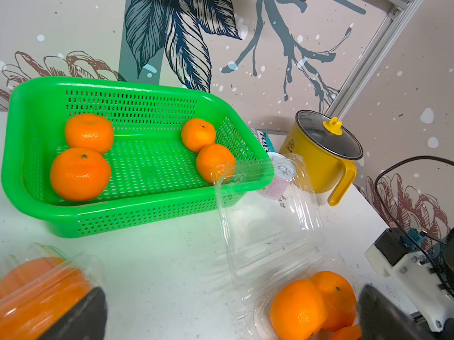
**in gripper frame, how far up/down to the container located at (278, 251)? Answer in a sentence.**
For the arm to point straight at the container located at (278, 251), its up/down shift in the gripper frame is 0.260 m down.

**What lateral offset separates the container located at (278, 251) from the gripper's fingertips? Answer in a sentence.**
The TCP must translate sideways to align with the container located at (278, 251), by 0.085 m right.

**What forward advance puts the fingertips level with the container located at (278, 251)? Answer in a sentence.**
The forward offset of the container located at (278, 251) from the gripper's fingertips along the gripper's axis is 0.265 m.

